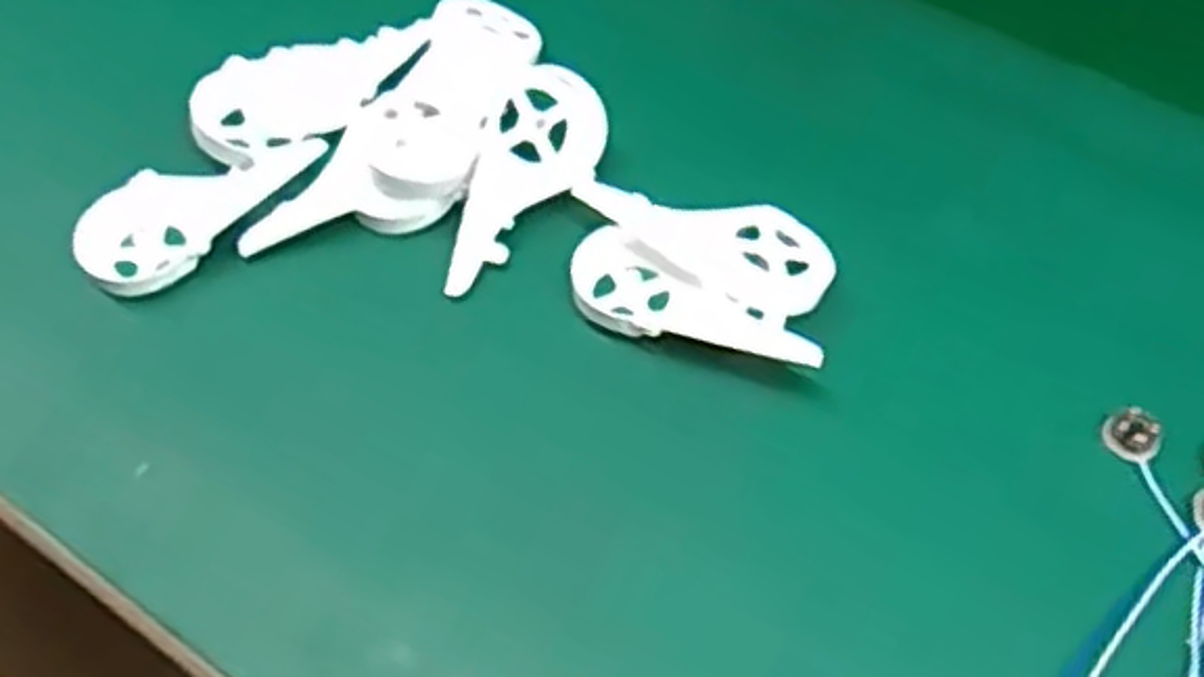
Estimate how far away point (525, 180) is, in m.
0.46
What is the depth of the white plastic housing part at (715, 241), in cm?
45.3
